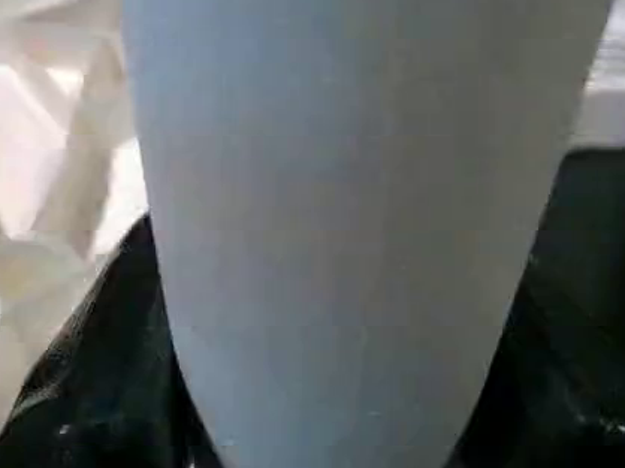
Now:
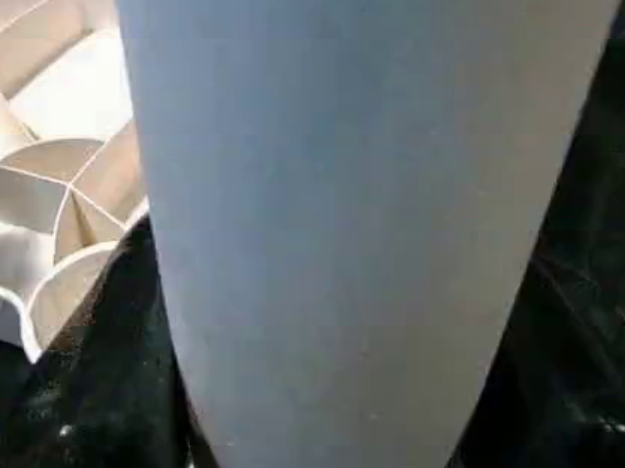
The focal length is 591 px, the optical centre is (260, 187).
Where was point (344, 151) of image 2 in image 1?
out of view
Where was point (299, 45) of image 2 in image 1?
out of view
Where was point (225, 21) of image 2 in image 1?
out of view
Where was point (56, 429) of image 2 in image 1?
on the gripper
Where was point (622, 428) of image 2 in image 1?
on the gripper
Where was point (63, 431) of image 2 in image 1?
on the gripper
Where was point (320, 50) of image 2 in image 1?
out of view
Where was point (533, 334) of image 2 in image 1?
on the gripper
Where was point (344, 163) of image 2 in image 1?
out of view
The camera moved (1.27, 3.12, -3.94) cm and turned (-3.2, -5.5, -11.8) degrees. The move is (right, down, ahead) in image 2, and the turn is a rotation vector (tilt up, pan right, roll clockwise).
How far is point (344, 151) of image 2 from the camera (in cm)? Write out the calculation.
Same point in image 1: out of view, so can't triangulate
Estimated depth ≈ 4.7 cm
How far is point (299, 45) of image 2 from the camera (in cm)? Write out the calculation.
Same point in image 1: out of view, so can't triangulate
Estimated depth ≈ 4.3 cm
